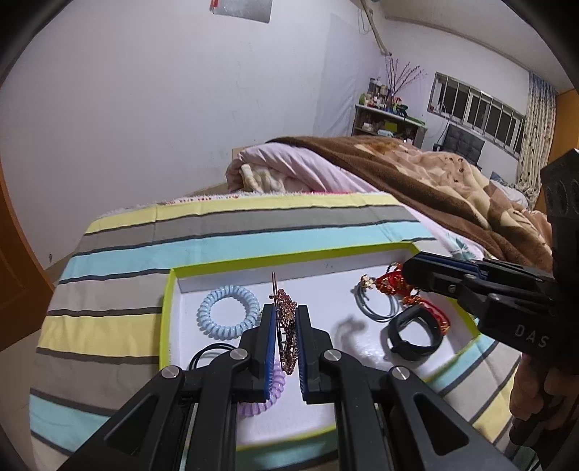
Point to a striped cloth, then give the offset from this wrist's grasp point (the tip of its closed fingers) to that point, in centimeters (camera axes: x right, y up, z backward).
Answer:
(216,232), offset (-9.0, 6.2, -14.6)

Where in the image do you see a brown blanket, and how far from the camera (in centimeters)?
(415, 174), 70.7 centimeters

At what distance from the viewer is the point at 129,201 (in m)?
0.929

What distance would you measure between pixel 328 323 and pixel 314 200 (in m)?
0.235

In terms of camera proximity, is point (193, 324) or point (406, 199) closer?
point (193, 324)

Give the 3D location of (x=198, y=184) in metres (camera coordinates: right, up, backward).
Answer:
(-0.529, 0.409, -1.210)

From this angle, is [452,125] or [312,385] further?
[452,125]

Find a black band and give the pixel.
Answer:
(415, 333)

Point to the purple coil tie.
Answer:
(277, 384)

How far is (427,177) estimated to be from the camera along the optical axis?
769mm

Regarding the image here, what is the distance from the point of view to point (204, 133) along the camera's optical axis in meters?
1.045

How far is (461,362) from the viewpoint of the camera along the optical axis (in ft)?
0.532

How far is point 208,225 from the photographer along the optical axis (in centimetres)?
28.5

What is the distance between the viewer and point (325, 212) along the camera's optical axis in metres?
0.345

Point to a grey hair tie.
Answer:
[377, 307]

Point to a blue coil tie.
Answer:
[227,317]

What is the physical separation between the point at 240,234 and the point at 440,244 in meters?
0.328

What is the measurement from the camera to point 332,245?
11.17 inches

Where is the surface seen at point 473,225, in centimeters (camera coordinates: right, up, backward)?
(58.7, 8.9, -51.5)

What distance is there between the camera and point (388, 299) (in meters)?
0.221

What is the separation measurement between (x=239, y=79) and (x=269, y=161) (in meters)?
0.871

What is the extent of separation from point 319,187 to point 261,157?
19.5cm

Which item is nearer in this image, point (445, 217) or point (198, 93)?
point (445, 217)
